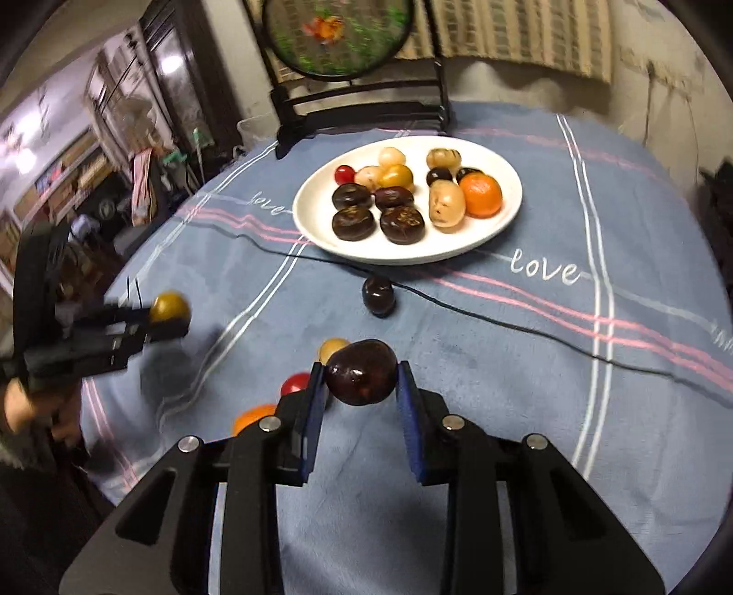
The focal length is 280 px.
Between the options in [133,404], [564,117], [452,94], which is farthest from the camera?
[452,94]

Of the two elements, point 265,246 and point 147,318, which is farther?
point 265,246

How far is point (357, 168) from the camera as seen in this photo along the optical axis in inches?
14.41

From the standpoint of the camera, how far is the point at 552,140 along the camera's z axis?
326mm

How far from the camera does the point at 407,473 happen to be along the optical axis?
0.15 metres

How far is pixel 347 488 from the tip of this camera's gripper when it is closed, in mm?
87

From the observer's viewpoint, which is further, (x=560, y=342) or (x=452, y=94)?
(x=452, y=94)

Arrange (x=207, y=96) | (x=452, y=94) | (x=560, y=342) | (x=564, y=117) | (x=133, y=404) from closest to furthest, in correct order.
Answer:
(x=560, y=342), (x=133, y=404), (x=564, y=117), (x=452, y=94), (x=207, y=96)

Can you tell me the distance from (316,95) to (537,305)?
54.0 centimetres

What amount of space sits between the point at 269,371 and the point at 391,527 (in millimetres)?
154

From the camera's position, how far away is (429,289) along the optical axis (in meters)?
0.23

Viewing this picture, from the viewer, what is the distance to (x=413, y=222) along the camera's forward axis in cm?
25.1

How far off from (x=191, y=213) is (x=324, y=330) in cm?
41.1

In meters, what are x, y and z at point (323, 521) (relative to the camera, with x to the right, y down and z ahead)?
(-0.025, 0.143, 0.137)

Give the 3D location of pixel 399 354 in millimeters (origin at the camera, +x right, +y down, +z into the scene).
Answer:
(27, 41, 204)

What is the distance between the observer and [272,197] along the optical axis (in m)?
0.40

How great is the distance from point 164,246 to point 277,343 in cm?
35.4

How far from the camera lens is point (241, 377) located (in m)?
0.22

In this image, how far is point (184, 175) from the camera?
1714mm

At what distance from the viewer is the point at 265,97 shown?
3.967 ft

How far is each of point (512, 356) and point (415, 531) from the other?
0.441 ft

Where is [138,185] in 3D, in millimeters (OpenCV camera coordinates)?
(-1664, -840, 1463)

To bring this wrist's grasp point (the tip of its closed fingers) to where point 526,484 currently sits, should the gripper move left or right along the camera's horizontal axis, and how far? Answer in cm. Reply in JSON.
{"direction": "right", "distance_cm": 4.0}

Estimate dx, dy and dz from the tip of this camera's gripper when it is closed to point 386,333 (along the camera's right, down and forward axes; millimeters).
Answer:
(17, -10, 89)

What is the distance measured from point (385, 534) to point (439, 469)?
118mm

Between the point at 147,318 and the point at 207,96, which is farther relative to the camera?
the point at 207,96

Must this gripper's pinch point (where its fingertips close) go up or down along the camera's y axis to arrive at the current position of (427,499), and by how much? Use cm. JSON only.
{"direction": "down", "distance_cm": 8.4}
